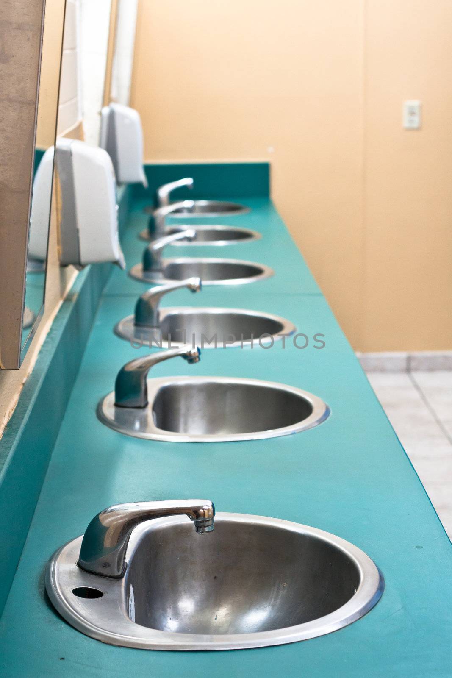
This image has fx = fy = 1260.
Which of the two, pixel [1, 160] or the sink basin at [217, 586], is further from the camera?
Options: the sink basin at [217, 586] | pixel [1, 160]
the sink basin at [217, 586]
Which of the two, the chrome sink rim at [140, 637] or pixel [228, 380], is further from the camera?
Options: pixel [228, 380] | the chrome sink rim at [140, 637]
pixel [228, 380]
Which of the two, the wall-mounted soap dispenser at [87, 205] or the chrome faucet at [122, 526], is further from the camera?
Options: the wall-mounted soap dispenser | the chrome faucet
the wall-mounted soap dispenser
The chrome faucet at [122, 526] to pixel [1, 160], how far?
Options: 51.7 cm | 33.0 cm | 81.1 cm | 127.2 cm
51.7 cm
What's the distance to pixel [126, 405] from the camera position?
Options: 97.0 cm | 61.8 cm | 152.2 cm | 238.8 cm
238.8 cm
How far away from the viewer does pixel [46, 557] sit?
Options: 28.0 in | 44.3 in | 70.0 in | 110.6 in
70.0 in
